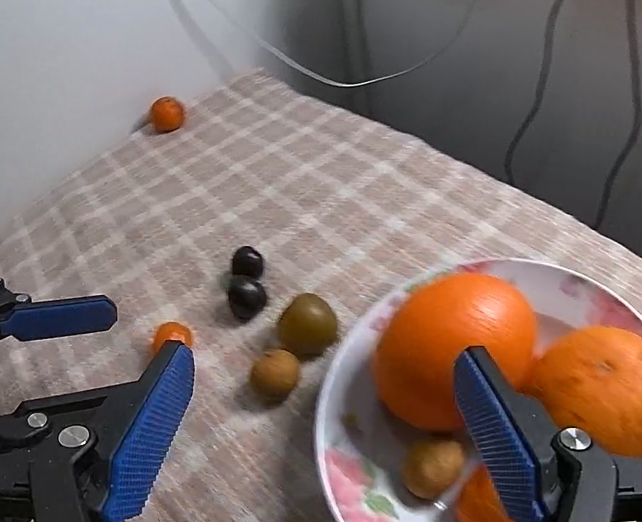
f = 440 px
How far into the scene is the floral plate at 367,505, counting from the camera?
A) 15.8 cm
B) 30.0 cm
A
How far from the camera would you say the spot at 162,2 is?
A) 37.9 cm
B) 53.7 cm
A
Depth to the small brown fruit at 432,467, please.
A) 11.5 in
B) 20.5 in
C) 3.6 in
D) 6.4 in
D
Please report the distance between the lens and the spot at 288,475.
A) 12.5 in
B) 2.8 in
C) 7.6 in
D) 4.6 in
C
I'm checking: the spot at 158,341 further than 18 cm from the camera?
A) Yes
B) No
A
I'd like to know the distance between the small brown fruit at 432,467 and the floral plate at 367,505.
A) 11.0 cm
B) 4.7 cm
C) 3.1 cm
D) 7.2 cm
C
